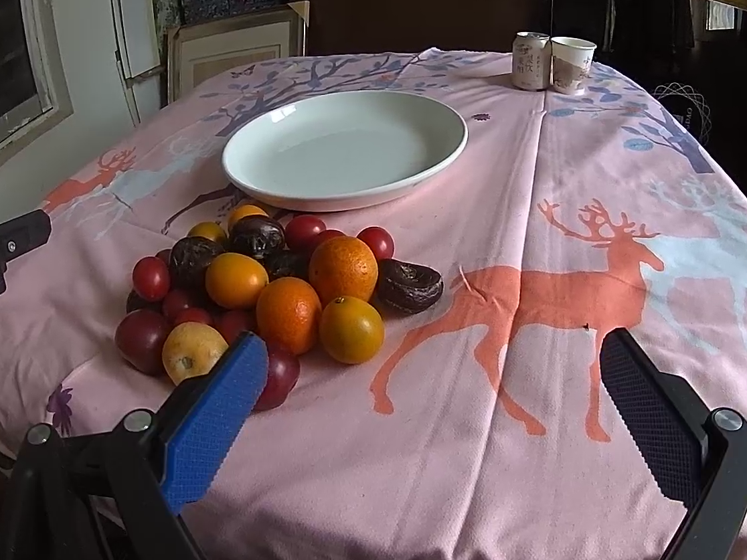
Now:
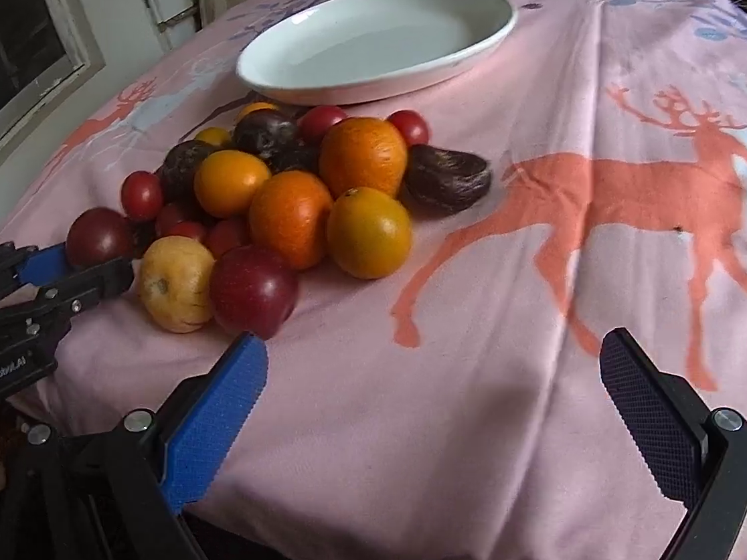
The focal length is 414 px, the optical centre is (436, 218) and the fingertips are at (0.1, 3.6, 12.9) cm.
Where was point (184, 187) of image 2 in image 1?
[193, 279]
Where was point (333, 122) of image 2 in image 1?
[313, 232]
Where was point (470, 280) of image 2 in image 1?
[427, 366]
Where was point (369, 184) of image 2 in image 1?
[351, 294]
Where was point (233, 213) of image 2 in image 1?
[241, 306]
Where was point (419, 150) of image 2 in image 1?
[387, 264]
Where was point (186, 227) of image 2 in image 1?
[195, 313]
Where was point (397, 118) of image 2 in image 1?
[368, 234]
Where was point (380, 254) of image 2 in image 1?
[361, 347]
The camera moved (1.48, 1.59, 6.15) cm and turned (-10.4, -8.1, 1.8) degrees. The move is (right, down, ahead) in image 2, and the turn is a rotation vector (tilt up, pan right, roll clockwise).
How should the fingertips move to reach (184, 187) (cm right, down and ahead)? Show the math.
Same point in image 1: (193, 279)
Lens distortion: significant, but it mostly cancels in the depth
Corrected for the turn = (193, 279) rotated by (10.4, 8.1, -1.8) degrees = (269, 208)
Parallax in x = 269 − 184 = 85 px
Pixels from centre = 269 − 436 = -167 px
Depth = (focal length × move right − pixels from centre × move ahead) / parallax = (414 × 1.48 − (-167) × 6.15) / 85 = (612.72 − (-1027.05)) / 85 = 1639.77 / 85 = 19.3 cm
Right of the camera ≈ -13.6 cm
Down from the camera ≈ -1.6 cm
From the fingertips = (right, down, depth) − fingertips = (-13.6, -1.6, 19.3) − (0.1, 3.6, 12.9) = (-13.7, -5.2, 6.4) cm
If I closed now, would that point be between the fingertips? no
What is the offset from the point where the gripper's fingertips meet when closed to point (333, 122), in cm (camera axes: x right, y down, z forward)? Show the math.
Same point in image 1: (313, 232)
Lens distortion: small
Corrected for the turn = (313, 232) rotated by (10.4, 8.1, -1.8) degrees = (373, 160)
Parallax in x = 373 − 333 = 40 px
Pixels from centre = 373 − 436 = -63 px
Depth = (focal length × move right − pixels from centre × move ahead) / parallax = (414 × 1.48 − (-63) × 6.15) / 40 = (612.72 − (-387.45)) / 40 = 1000.17 / 40 = 25.0 cm
Right of the camera ≈ -6.5 cm
Down from the camera ≈ -6.0 cm
From the fingertips = (right, down, depth) − fingertips = (-6.5, -6.0, 25.0) − (0.1, 3.6, 12.9) = (-6.6, -9.6, 12.1) cm
If I closed now, would that point be between the fingertips? no
